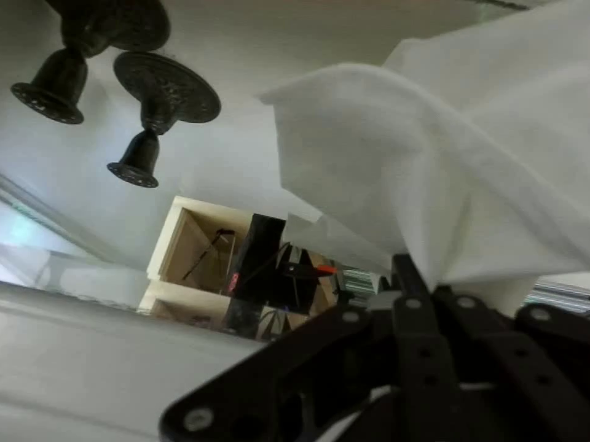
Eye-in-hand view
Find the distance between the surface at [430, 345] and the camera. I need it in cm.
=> I'd estimate 9.8cm.
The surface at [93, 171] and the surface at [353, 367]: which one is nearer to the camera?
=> The closer one is the surface at [353, 367].
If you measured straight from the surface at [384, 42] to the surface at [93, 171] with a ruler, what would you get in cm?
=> approx 30.8cm
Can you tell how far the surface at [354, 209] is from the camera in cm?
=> 16.4cm, roughly.
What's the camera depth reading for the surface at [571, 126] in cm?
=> Depth: 13.3cm.
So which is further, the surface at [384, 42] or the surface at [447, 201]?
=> My answer is the surface at [384, 42].
